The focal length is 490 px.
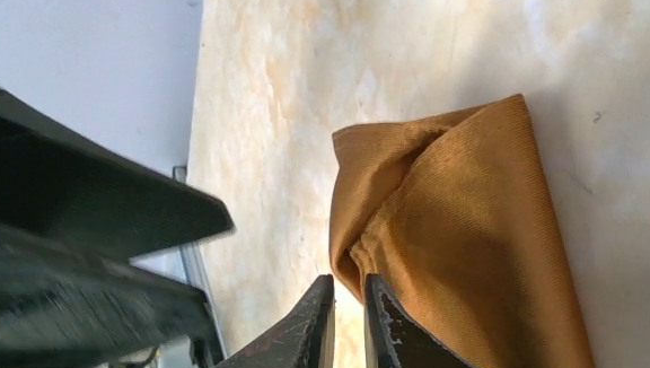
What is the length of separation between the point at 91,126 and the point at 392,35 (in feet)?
1.573

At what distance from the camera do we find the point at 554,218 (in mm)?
119

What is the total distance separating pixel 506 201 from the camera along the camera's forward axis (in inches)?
4.71

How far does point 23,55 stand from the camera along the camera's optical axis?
1.631 feet

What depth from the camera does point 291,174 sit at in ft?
0.931

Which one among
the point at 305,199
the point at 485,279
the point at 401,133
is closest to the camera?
the point at 485,279

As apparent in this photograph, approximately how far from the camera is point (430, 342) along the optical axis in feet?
0.294

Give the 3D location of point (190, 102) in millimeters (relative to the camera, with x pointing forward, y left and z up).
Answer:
(587, 155, 94)

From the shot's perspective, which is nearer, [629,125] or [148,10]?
[629,125]

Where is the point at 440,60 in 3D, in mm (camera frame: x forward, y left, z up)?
(160, -38, 40)

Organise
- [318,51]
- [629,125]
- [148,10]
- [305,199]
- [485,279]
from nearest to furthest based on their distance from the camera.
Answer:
[629,125] → [485,279] → [318,51] → [305,199] → [148,10]

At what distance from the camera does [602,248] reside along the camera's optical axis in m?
0.108

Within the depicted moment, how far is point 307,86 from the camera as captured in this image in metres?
0.258

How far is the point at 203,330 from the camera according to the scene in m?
0.122

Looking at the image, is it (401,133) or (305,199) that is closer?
(401,133)

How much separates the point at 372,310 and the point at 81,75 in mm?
514

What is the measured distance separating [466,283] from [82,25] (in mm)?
490

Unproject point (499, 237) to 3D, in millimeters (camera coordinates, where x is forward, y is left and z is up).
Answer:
(120, -44, -14)

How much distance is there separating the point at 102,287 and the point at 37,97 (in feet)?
1.630

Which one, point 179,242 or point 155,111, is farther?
point 155,111

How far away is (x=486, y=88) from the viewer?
0.142 meters

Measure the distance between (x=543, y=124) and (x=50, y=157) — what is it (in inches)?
5.49

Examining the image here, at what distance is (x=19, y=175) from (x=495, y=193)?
13.7cm
